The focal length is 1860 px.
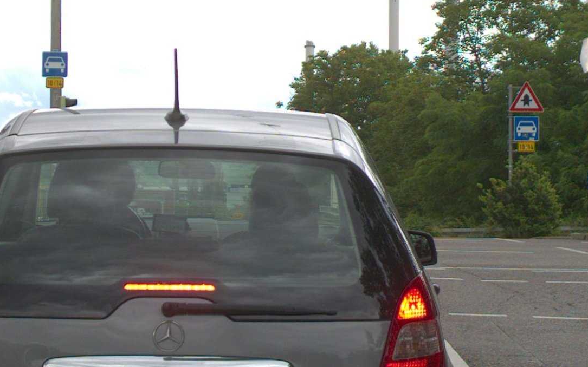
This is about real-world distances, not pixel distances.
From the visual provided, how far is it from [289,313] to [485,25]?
2819 inches

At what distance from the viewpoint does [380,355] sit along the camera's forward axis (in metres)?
5.11

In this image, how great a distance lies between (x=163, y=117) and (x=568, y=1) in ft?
229

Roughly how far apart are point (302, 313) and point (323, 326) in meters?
0.15

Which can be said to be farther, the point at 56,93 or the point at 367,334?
the point at 56,93

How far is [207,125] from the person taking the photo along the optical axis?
18.2 feet

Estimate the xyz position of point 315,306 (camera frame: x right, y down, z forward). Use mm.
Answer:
(61, 346, 5255)

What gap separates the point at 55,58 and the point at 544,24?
33866 millimetres

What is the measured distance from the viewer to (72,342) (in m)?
5.05

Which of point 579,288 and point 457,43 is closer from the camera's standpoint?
point 579,288

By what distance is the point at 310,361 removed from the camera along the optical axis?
5075 millimetres

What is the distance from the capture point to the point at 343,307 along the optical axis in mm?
5255

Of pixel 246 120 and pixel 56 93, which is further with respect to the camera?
pixel 56 93

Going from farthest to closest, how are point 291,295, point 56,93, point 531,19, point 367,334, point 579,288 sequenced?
point 531,19
point 56,93
point 579,288
point 291,295
point 367,334

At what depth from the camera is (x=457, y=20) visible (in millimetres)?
73994

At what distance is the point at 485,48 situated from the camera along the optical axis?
75.5m

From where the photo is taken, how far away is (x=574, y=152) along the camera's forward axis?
5537 cm

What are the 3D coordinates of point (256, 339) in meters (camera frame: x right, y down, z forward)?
(-0.10, 0.42, 5.10)

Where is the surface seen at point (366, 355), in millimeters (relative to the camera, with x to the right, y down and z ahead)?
(201, 471, 5140)

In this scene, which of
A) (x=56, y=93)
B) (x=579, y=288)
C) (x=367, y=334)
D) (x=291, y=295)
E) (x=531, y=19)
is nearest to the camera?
(x=367, y=334)

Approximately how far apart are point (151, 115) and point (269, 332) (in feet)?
3.53

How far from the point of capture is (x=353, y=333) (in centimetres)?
512

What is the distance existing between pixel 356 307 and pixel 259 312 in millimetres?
277
